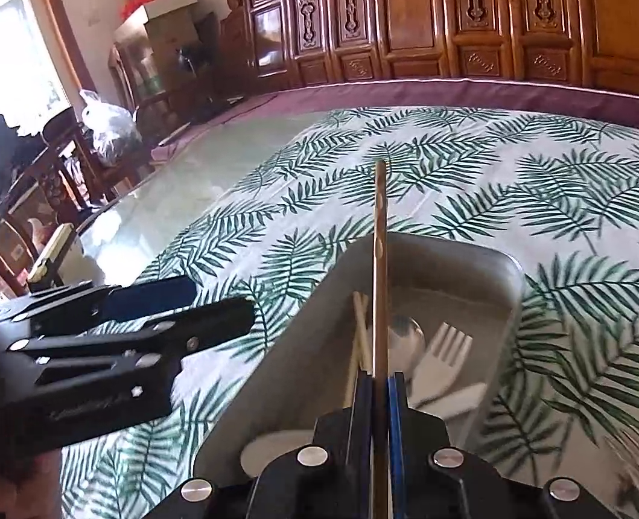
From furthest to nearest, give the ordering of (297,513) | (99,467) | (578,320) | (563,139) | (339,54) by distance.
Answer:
1. (339,54)
2. (563,139)
3. (99,467)
4. (578,320)
5. (297,513)

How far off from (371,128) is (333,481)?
56.7 cm

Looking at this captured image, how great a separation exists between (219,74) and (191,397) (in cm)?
191.4

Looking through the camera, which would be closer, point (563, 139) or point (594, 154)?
point (594, 154)

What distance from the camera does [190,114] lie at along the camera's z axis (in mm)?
1670

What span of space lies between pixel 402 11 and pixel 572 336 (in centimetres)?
128.1

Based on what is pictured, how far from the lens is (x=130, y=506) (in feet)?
0.684

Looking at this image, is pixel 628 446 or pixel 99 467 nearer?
pixel 628 446

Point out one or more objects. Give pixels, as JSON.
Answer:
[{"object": "brown chopstick", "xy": [380, 260]}]

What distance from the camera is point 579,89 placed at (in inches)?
30.30

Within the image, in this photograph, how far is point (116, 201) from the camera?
777mm

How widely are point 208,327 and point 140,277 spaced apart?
14.21 inches

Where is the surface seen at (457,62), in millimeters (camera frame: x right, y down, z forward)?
(427, -667, 1048)

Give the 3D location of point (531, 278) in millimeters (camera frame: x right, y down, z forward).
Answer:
(160, 12, 250)

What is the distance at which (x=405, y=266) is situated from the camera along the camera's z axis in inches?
10.43

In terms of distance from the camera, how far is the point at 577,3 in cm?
69.3

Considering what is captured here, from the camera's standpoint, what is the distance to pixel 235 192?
1.761 ft

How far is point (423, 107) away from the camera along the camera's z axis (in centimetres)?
58.0
